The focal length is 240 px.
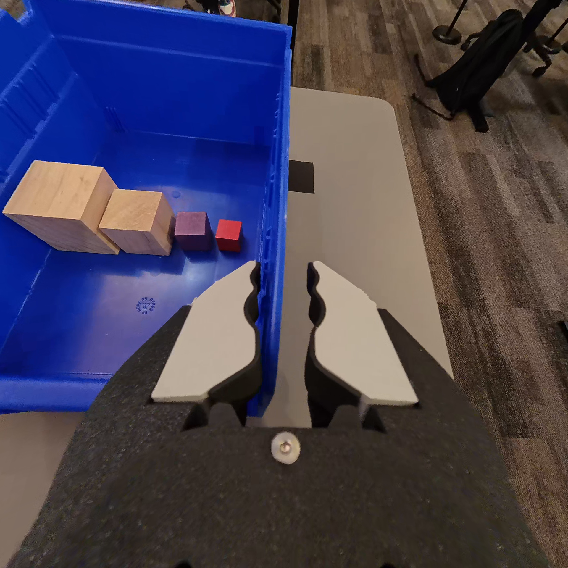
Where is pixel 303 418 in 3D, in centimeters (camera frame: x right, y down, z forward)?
(1.4, 10.1, 17.8)

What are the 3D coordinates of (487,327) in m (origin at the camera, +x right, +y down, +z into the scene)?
(0.863, 0.187, 1.012)

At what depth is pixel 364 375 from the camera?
0.223 ft

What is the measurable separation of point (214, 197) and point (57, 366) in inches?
7.52

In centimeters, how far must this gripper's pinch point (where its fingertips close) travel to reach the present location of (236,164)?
18.2

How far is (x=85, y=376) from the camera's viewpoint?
0.574 ft

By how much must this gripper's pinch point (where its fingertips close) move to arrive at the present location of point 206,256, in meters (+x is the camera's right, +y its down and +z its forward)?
(-0.073, -0.015, 0.078)

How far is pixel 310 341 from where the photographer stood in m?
0.079

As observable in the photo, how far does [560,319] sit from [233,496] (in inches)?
63.32

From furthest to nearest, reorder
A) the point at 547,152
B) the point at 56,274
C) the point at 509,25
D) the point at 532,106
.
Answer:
the point at 532,106 → the point at 547,152 → the point at 509,25 → the point at 56,274

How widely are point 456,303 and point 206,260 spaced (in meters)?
1.172

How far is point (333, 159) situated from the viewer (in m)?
0.290

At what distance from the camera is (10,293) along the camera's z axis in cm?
18.0

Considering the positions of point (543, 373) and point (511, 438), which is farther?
point (543, 373)

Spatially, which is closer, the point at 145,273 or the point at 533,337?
the point at 145,273

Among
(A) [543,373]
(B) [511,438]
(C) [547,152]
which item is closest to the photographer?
(B) [511,438]

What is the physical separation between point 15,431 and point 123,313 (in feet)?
0.316

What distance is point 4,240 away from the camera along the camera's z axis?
174 millimetres

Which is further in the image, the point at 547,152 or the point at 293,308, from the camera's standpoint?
the point at 547,152

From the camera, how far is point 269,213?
0.169 metres

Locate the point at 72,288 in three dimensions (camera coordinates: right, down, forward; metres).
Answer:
(-0.176, 0.004, 0.198)

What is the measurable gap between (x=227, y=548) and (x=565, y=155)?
250.6 centimetres

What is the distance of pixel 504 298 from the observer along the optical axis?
107.5 centimetres

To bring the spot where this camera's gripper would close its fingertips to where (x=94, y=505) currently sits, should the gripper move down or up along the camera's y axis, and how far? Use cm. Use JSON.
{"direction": "down", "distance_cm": 4.9}

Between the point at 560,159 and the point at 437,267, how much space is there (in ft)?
4.350

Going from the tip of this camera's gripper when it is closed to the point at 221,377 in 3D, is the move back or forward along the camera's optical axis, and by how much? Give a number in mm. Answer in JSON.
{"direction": "back", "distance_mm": 77}

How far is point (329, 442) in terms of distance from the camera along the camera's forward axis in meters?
0.050
